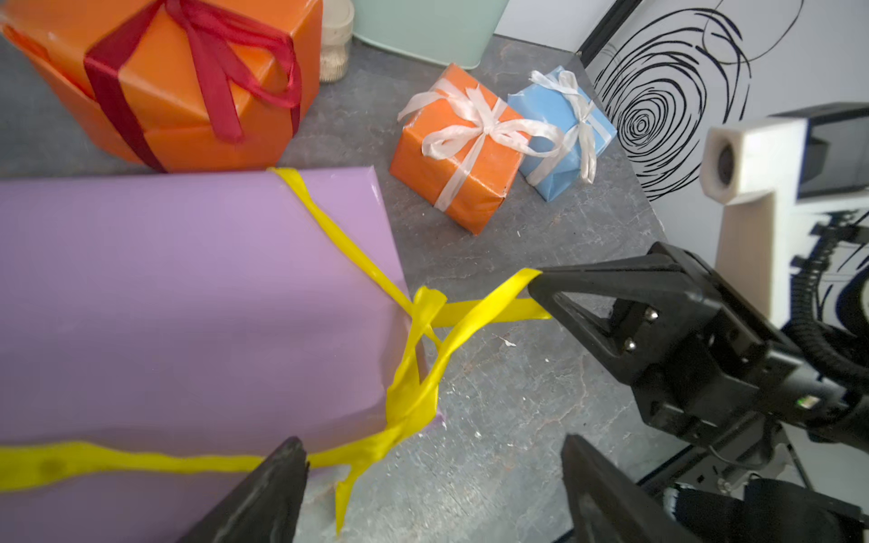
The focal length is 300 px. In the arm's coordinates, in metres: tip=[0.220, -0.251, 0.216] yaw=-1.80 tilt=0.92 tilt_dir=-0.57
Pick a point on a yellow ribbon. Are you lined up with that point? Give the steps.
Yellow ribbon: pixel (474, 311)
Where the gripper would land if it went straight down: (376, 429)
Error right in the picture ≈ 0.054 m
Error up in the picture ≈ 0.061 m
Picture right, in the arm's axes = (cos(yaw), sin(yaw)) = (cos(-1.80), sin(-1.80)) = (-0.227, -0.974)
Picture up, in the arm's axes = (-sin(yaw), cos(yaw)) = (0.974, -0.227)
Move = error right × picture right + error up × picture up = 0.054 × (-0.227, -0.974) + 0.061 × (0.974, -0.227) = (0.047, -0.066) m
Target = tip + move = (0.220, -0.251) + (0.047, -0.066) = (0.267, -0.317) m
Length of the move = √(0.047² + (-0.066)²) = 0.081 m
Lined up (within 0.02 m)? 0.081 ≥ 0.02, so no
